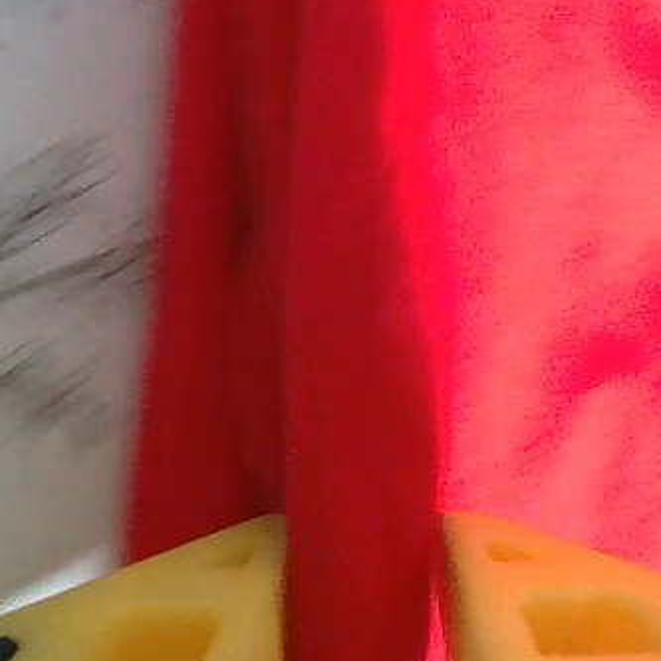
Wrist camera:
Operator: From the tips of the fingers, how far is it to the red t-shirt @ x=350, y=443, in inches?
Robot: 0.6 inches
